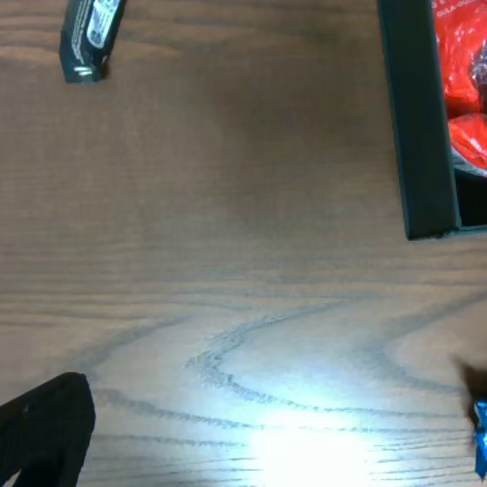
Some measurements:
gripper-frame in-plane end effector move to the Oreo packet located at column 77, row 54:
Left by 0.137 metres, up by 0.058 metres
the Oreo packet located at column 77, row 54 distance along gripper axis:
0.235 metres
